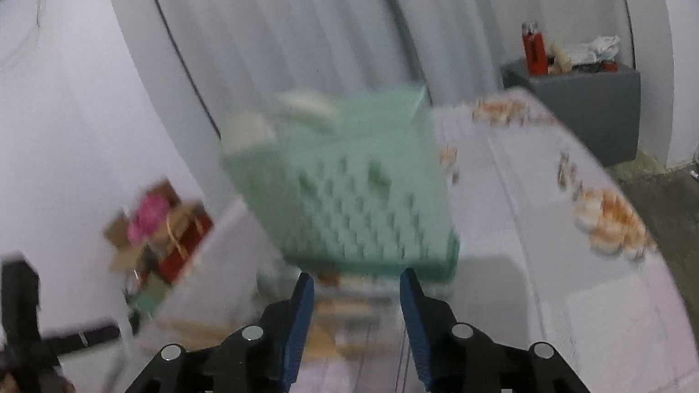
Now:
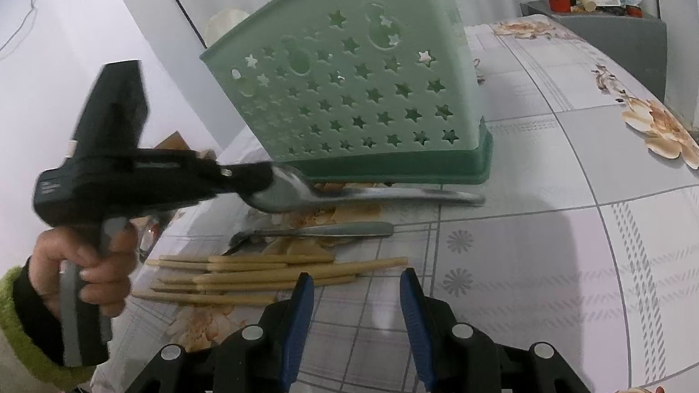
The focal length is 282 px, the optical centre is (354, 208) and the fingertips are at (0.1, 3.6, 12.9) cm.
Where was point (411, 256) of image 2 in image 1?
[393, 343]
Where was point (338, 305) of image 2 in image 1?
[335, 377]
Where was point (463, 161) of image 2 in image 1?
[433, 270]
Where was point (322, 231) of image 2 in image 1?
[322, 317]
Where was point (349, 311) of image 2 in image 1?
[344, 381]
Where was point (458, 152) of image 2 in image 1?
[429, 263]
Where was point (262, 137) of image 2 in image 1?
[267, 227]
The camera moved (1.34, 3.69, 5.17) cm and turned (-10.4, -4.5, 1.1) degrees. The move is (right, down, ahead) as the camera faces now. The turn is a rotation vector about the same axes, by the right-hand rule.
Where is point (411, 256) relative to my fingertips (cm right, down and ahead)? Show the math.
In image 1: (393, 343)
Lens distortion: too large to triangulate
Estimated depth: about 15.4 cm
Right of the camera = (x - centre x) * depth / focal length = (411 - 354) * 15.4 / 282 = 3.1 cm
Down from the camera = (y - centre y) * depth / focal length = (256 - 208) * 15.4 / 282 = 2.6 cm
Offset = (right, down, depth) - fingertips = (3.1, 2.6, 15.4) - (0.1, 3.6, 12.9) = (3.0, -1.0, 2.5) cm
Would closing now pinch that exact spot? no
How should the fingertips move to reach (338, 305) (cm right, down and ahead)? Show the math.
In image 1: (335, 377)
Lens distortion: large, but it has little effect on this depth
Without the rotation = (335, 377) rotated by (10.4, 4.5, -1.1) degrees = (360, 313)
Parallax in x = 360 - 338 = 22 px
Pixels from centre = 360 - 354 = 6 px
Depth = (focal length * move right - pixels from centre * move ahead) / parallax = (282 * 1.34 - 6 * 5.17) / 22 = (377.88 - 31.02) / 22 = 346.86 / 22 = 15.8 cm
Right of the camera: about -0.9 cm
Down from the camera: about 5.7 cm
Offset = (right, down, depth) - fingertips = (-0.9, 5.7, 15.8) - (0.1, 3.6, 12.9) = (-1.0, 2.1, 2.9) cm
Would closing now pinch that exact spot? no
